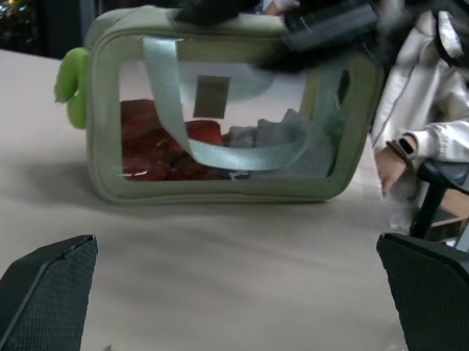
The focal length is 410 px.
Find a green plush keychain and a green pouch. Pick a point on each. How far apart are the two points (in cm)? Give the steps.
Green plush keychain: pixel (71, 81), depth ≈ 36.9 cm
Green pouch: pixel (225, 189), depth ≈ 38.9 cm
Offset across the image ≈ 16.9 cm
Depth offset = 38.9 − 36.9 = 2.0 cm
Straight-line distance = √(offset across the image² + depth offset²) = √(16.9² + 2.0²) = 17.0 cm
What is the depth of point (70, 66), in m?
0.363
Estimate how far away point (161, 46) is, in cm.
30.7
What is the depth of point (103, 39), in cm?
30.5
